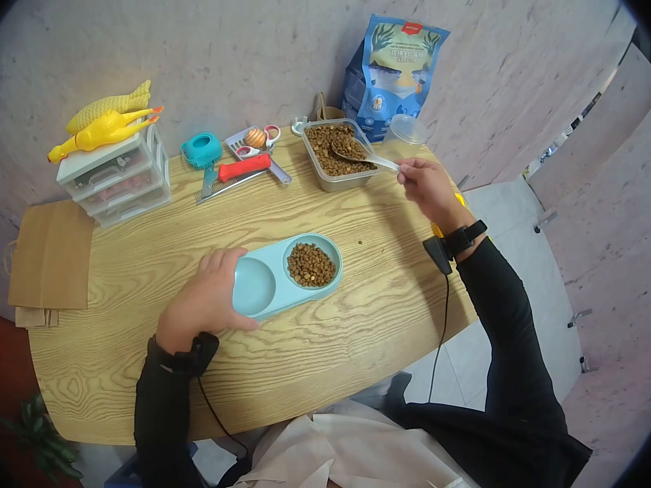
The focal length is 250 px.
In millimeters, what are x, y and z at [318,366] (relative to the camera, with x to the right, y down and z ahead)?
(-11, 202, 380)

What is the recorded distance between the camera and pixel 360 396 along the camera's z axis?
467 millimetres

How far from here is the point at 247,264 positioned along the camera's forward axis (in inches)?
15.91

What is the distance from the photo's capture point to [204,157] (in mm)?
465

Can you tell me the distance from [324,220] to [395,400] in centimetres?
42.2

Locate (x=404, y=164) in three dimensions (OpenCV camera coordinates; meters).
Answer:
(0.148, -0.149, 0.436)

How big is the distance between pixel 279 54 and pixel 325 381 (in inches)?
24.04

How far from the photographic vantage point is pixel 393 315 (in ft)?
1.417

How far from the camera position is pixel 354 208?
19.92 inches

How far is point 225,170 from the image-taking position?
0.470m

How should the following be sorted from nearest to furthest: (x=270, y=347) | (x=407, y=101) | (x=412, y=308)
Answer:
(x=270, y=347)
(x=412, y=308)
(x=407, y=101)

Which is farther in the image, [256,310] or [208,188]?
[208,188]

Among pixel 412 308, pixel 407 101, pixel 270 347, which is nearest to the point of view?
pixel 270 347

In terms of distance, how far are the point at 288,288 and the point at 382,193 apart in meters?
0.292

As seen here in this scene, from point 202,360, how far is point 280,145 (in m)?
0.474

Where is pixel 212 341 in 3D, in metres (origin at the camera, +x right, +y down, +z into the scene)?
(-0.166, 0.145, 0.324)

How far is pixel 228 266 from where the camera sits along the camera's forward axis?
1.147 feet

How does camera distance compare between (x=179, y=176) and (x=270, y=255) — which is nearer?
(x=270, y=255)

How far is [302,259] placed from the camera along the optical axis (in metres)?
0.417

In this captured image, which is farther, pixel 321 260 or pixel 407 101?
pixel 407 101

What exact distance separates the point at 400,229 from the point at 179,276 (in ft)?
1.452

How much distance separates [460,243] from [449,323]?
17.6 centimetres

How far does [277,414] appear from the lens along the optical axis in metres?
0.340
